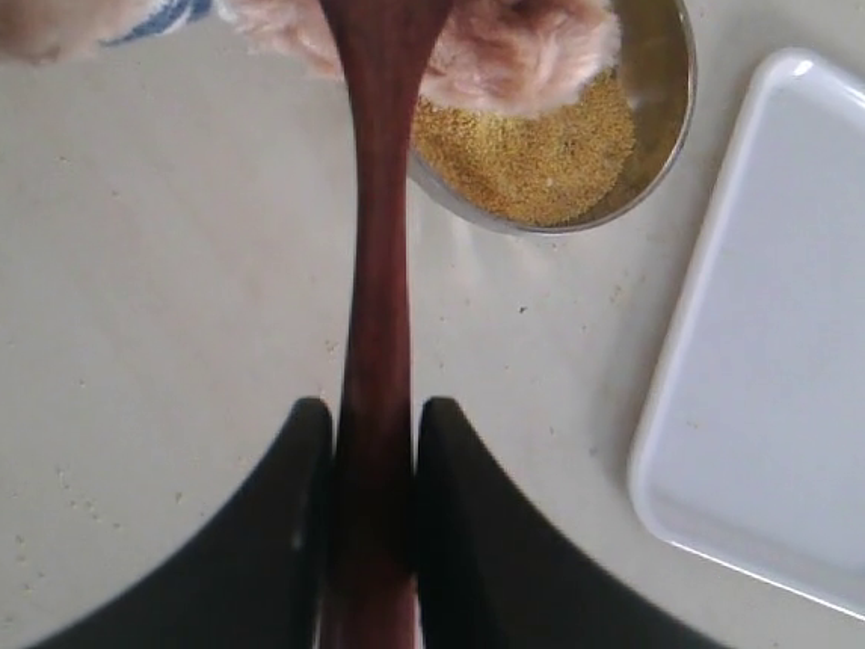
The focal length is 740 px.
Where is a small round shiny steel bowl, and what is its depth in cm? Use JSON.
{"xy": [658, 61], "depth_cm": 31.6}
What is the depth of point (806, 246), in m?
0.40
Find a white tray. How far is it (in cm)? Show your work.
Location: (749, 456)
Edge pixels: (747, 95), (747, 572)
Apparent span = 572 - 95 = 477 px
Real span ≈ 24.0 cm
Depth = focal length · real span / apparent span = 740 · 24.0 / 477 = 37.2 cm
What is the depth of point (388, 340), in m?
0.11
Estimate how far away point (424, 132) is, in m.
0.28
